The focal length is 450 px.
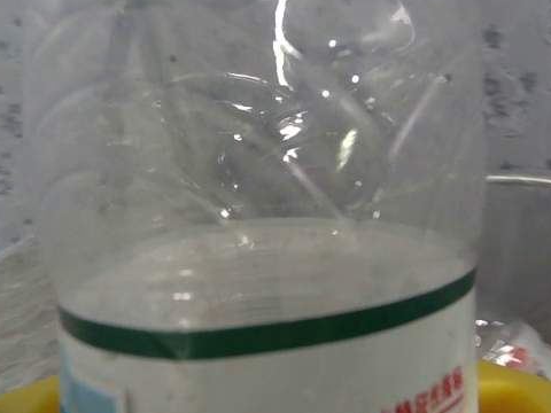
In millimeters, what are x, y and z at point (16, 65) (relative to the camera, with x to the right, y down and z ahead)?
(-319, -174, 547)

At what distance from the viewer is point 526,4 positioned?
22.9 cm

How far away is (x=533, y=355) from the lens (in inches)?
8.68

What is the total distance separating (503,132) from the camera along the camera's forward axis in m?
0.282

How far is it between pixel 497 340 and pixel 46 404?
218 mm

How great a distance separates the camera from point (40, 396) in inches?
2.72

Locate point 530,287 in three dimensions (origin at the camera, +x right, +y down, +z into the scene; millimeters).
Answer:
(172, 55, 299)

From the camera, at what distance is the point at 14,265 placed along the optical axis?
0.625 m

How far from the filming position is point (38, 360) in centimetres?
51.8

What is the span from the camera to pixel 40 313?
563mm

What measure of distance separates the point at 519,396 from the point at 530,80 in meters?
0.236

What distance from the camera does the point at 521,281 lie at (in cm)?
29.9

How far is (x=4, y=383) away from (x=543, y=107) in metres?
0.579

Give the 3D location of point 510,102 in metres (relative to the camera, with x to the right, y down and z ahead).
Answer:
(0.142, -0.063, 0.267)

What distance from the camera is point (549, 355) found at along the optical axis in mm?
226
